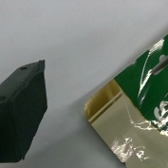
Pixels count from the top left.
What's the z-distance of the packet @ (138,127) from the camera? 4.8 in.
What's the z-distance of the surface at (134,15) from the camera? 6.0 in.
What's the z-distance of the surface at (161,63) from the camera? 5.1 in.
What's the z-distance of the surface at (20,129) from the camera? 3.1 in.
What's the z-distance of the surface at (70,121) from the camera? 4.8 in.
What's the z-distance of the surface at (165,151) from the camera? 4.7 in.
